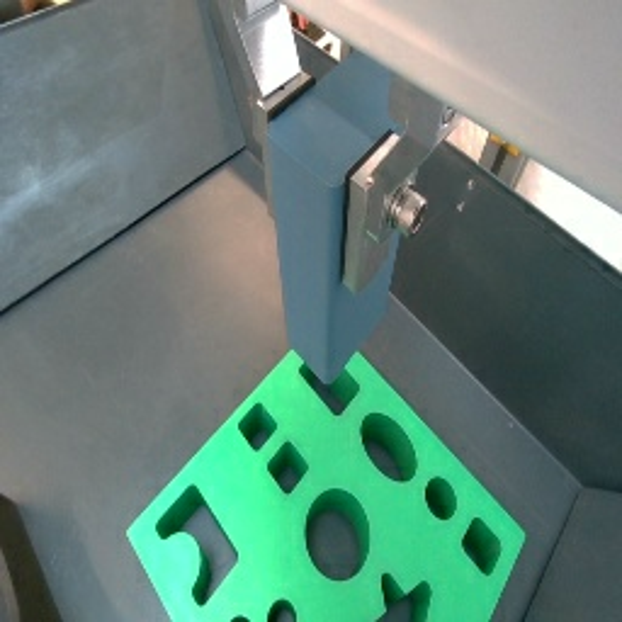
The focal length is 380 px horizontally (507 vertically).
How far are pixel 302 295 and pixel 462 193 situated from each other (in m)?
0.242

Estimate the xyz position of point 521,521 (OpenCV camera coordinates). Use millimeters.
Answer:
(210, 153, 363)

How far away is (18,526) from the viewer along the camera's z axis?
33.0 centimetres

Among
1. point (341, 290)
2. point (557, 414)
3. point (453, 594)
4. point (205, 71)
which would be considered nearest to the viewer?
point (341, 290)

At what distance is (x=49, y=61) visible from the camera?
0.387 meters

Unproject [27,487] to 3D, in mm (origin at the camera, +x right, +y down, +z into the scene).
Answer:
(-257, 123, 349)

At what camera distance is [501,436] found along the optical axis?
0.398 m

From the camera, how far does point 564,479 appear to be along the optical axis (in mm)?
379

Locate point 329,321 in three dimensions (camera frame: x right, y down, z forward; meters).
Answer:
(0.011, 0.004, 0.165)

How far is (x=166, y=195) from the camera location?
0.518 meters

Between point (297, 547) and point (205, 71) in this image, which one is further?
point (205, 71)

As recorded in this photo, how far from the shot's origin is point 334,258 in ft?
0.470

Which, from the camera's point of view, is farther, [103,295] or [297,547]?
[103,295]

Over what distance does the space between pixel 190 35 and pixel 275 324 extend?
0.302 m

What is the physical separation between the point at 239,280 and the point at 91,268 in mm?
184

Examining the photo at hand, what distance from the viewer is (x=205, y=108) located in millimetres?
527

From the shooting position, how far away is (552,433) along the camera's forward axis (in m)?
0.377

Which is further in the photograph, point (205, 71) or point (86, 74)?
point (205, 71)

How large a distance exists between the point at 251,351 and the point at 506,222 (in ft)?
0.890

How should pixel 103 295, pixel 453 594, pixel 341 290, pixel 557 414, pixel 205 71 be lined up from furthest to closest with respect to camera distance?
pixel 205 71 → pixel 103 295 → pixel 557 414 → pixel 453 594 → pixel 341 290

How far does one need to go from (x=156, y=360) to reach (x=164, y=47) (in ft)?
0.948

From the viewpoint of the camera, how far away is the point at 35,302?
0.439m

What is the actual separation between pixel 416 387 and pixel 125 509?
307 millimetres
